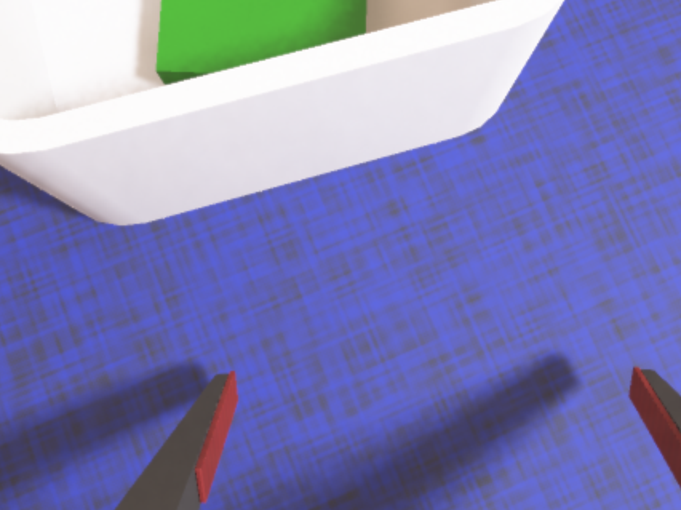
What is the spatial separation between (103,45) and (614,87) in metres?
0.120

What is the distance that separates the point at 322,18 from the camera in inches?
5.89

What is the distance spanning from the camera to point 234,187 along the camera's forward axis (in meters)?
0.147

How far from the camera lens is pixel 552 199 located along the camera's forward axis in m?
0.155

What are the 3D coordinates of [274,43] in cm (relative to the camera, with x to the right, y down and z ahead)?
(-1.4, -4.6, 14.9)

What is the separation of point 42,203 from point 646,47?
14.6cm

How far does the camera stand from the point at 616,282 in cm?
15.1

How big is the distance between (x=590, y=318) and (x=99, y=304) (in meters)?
0.108

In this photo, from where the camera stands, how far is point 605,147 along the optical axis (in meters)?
0.156

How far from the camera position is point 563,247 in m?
0.153

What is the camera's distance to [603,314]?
0.493 feet

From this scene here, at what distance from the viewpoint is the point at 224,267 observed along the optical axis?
152 mm

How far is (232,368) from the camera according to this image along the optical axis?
0.488 ft

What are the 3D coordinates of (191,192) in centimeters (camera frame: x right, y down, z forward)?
(-3.1, -1.3, 14.2)

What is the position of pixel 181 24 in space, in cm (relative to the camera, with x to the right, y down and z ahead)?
(-3.5, -5.0, 14.9)
